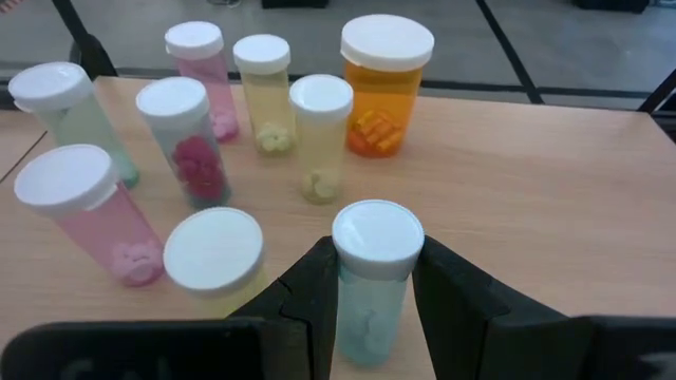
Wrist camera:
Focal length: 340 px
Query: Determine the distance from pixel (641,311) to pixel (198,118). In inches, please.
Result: Approx. 8.3 in.
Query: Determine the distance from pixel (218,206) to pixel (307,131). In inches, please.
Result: Approx. 2.7 in.
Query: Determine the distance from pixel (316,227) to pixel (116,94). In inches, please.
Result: Approx. 7.0 in.
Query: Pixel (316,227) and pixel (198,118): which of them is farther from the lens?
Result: Pixel (316,227).
